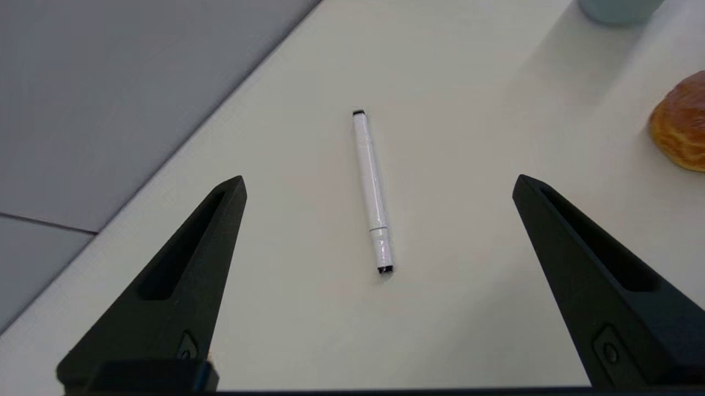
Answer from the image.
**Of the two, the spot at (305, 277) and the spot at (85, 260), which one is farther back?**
From the camera's viewpoint, the farther of the spot at (305, 277) and the spot at (85, 260) is the spot at (85, 260).

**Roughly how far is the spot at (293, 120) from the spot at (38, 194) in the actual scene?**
A string stretched from the spot at (293, 120) to the spot at (38, 194) would measure 9.3in.

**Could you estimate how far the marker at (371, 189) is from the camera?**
The marker at (371, 189) lies at roughly 12.8in from the camera.

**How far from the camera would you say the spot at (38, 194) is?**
The spot at (38, 194) has a depth from the camera of 12.1in.

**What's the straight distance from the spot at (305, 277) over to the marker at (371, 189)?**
A string stretched from the spot at (305, 277) to the marker at (371, 189) would measure 3.9in.

